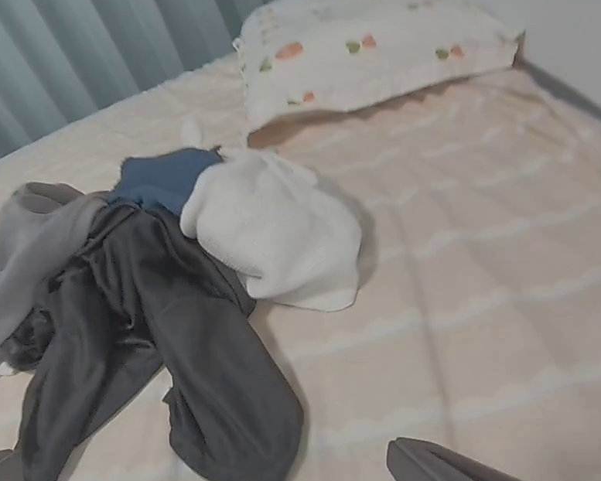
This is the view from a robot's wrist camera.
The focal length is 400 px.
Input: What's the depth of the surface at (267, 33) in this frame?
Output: 75.5 centimeters
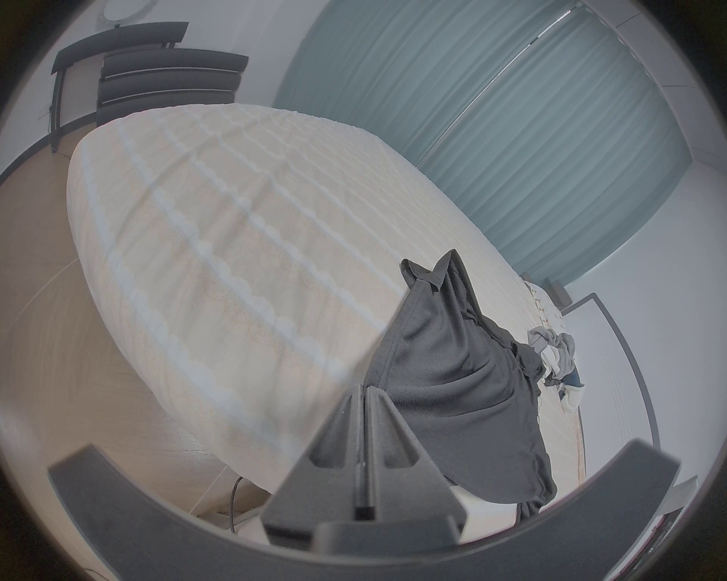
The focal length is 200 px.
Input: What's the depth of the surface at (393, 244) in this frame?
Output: 34.7 centimeters
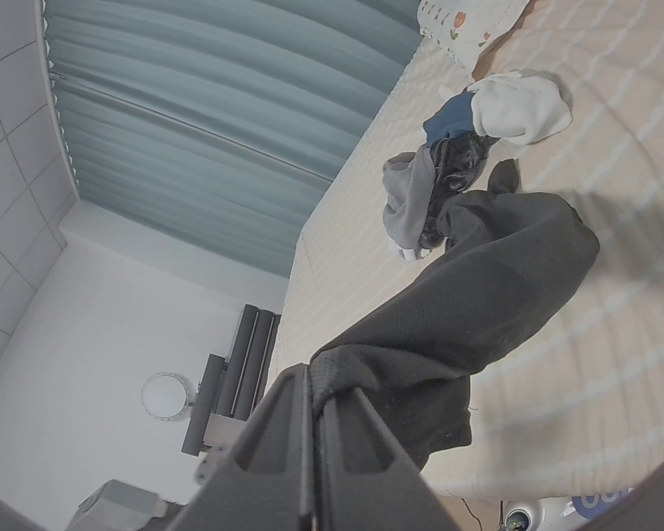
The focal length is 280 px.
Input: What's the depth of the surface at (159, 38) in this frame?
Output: 118.1 centimeters
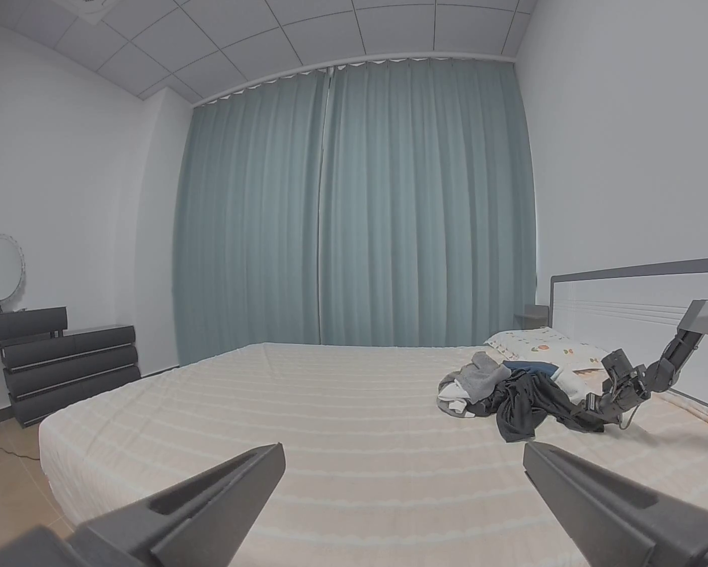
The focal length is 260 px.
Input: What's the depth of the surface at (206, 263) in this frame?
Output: 240.7 centimeters
